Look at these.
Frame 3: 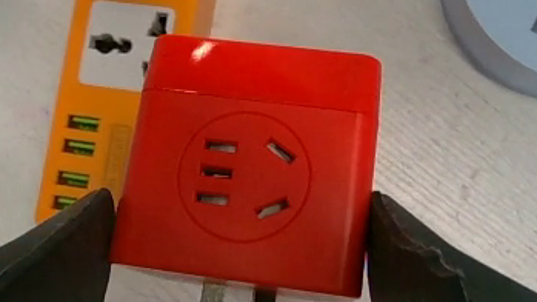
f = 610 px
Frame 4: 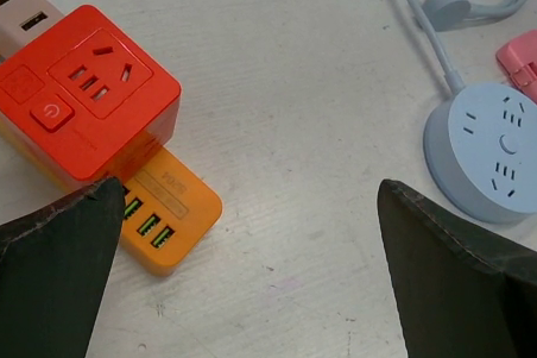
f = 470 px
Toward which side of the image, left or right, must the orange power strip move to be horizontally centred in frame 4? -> right
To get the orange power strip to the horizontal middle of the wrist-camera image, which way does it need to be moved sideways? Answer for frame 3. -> right
